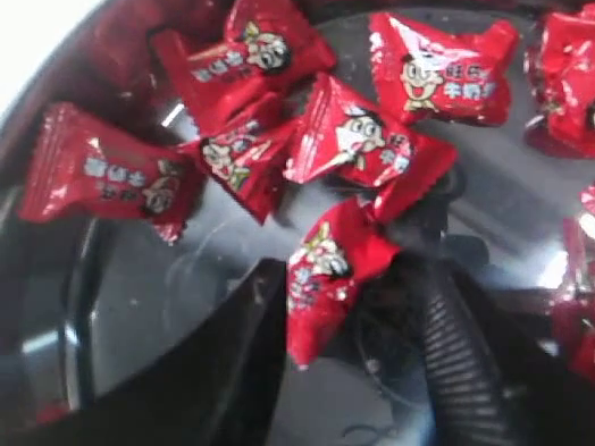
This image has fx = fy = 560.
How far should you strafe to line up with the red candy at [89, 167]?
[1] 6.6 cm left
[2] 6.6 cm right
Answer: [1]
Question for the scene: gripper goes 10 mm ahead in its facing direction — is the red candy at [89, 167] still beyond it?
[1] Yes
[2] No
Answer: [1]
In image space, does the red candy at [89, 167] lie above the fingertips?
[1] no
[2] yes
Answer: [2]
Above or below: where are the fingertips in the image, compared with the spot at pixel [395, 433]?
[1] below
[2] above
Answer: [2]
